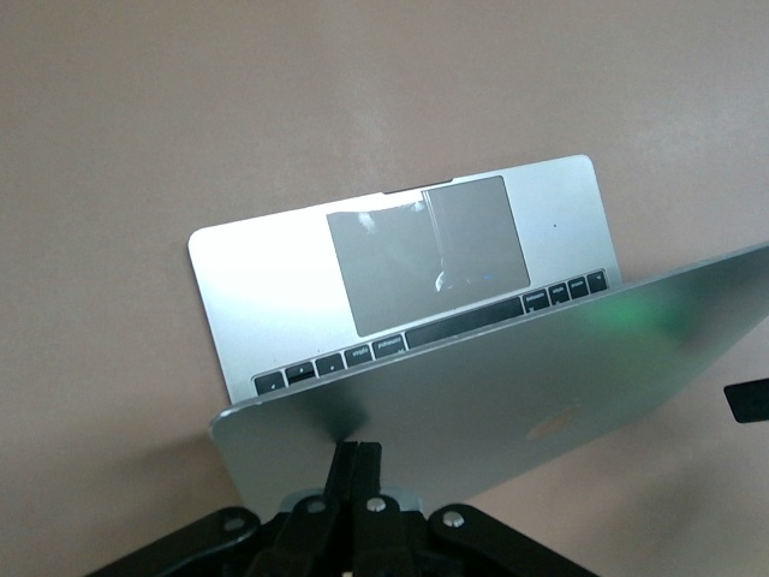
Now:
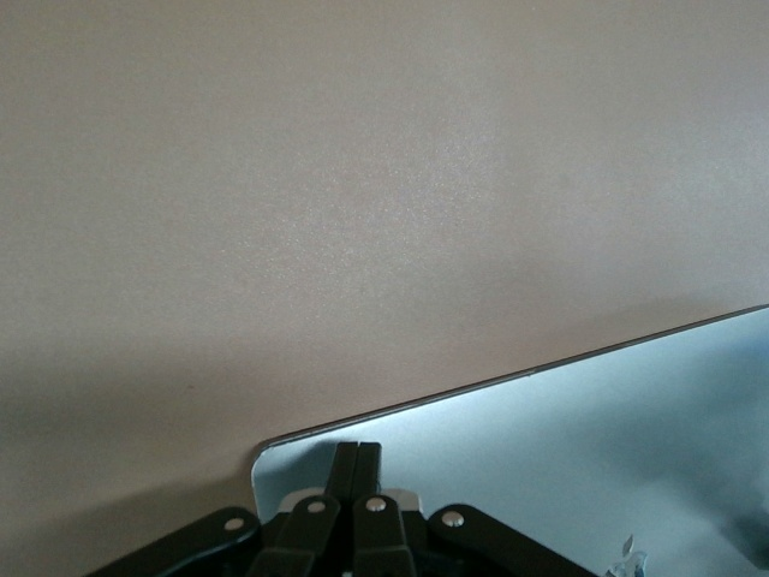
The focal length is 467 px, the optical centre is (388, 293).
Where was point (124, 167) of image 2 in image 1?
[97, 62]
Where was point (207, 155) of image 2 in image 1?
[149, 54]
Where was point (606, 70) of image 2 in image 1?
out of view
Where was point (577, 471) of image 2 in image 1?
[424, 262]
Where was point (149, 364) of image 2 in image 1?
[123, 181]
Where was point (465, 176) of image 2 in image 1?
[327, 66]
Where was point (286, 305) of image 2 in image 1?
[208, 148]
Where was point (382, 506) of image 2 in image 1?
on the gripper
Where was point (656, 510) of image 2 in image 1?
[490, 293]
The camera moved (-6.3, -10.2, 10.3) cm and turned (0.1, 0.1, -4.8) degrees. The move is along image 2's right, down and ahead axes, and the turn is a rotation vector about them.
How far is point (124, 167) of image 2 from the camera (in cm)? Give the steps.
Same point in image 1: (97, 62)
Lens distortion: small
Corrected for the turn = (97, 62) rotated by (-0.1, -0.1, 4.8) degrees = (116, 39)
Shift in y = 39 - 167 = -128 px
Pixels from centre = 39 - 293 = -254 px
Depth = (focal length * move down - pixels from centre * move ahead) / shift = (467 * (-10.2) - (-254) * 10.3) / (-128) = (-4763.4 - (-2616.2)) / (-128) = -2147.2 / (-128) = 16.8 cm
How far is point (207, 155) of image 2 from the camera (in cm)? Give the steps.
Same point in image 1: (149, 54)
Lens distortion: small
Corrected for the turn = (149, 54) rotated by (-0.1, -0.1, 4.8) degrees = (169, 36)
Shift in y = 36 - 155 = -119 px
Pixels from centre = 36 - 293 = -257 px
Depth = (focal length * move down - pixels from centre * move ahead) / shift = (467 * (-10.2) - (-257) * 10.3) / (-119) = (-4763.4 - (-2647.1)) / (-119) = -2116.3 / (-119) = 17.8 cm
